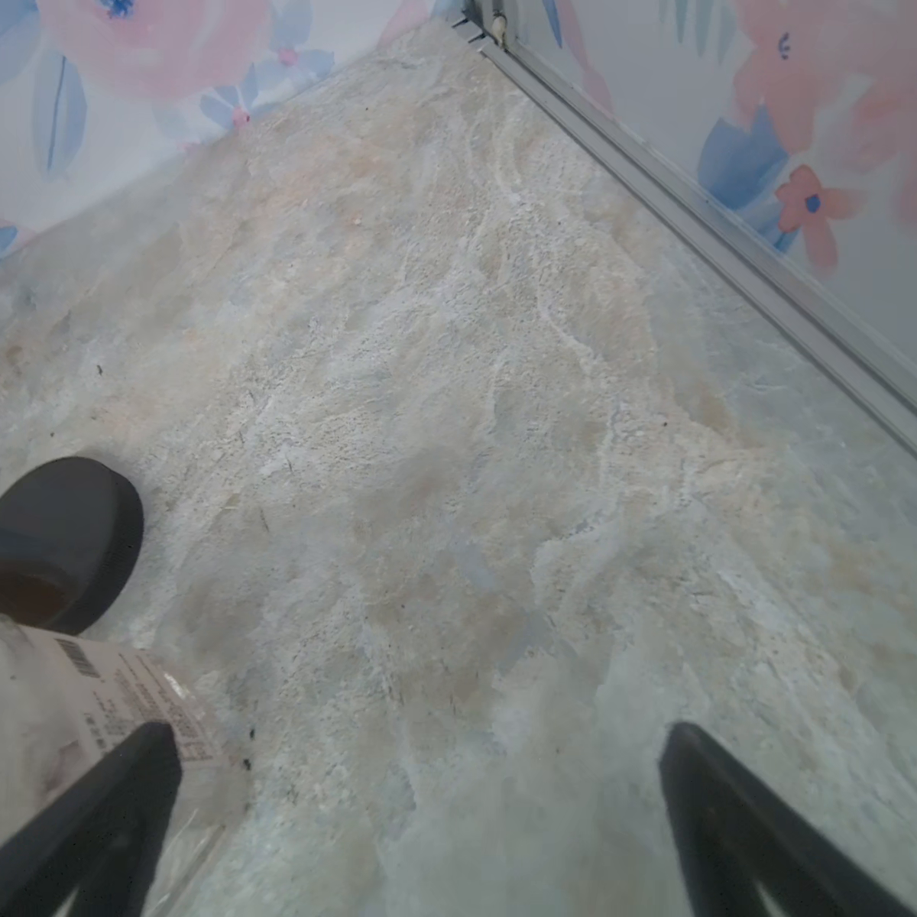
What's the spacing between the jaw tips and the black lid near <54, 542>? Measure in cm. Tell me briefly.
26.1 cm away.
